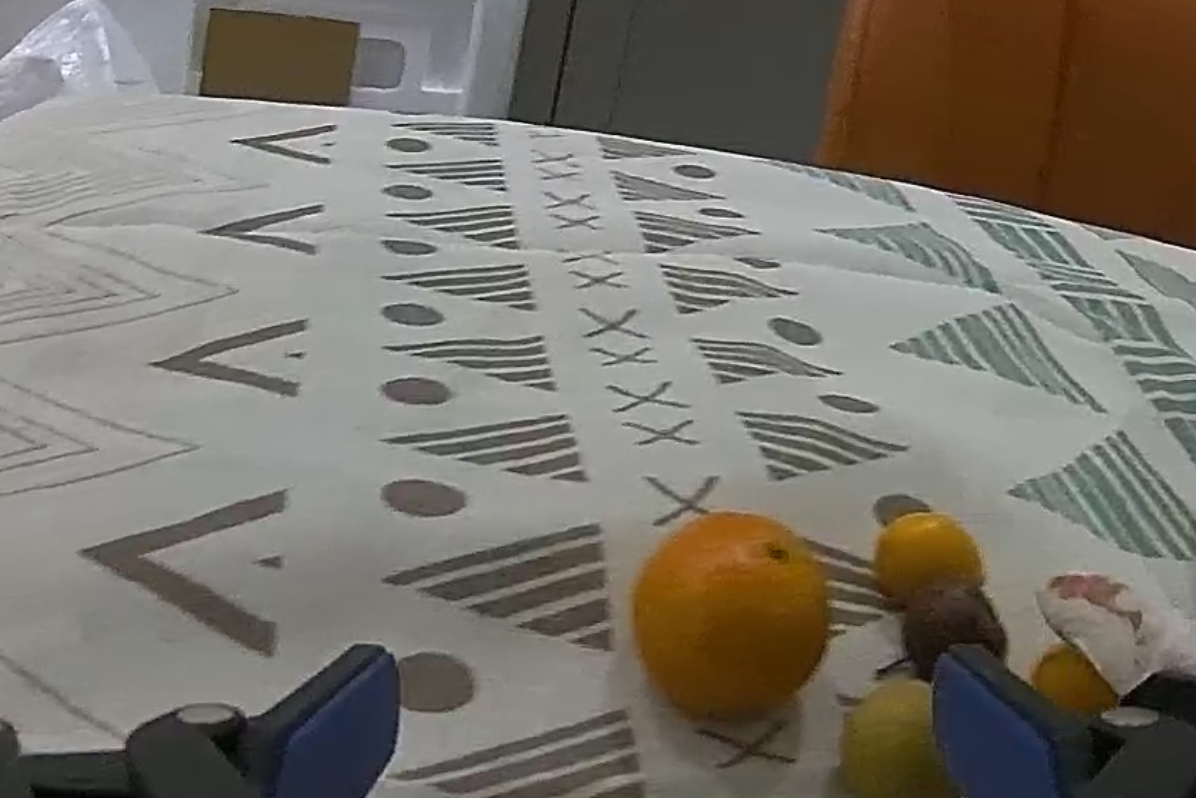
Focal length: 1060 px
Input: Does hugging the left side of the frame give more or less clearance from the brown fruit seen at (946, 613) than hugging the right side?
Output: More
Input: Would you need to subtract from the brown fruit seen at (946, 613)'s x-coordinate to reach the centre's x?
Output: Yes
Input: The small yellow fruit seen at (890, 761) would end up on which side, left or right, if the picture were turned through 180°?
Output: Left
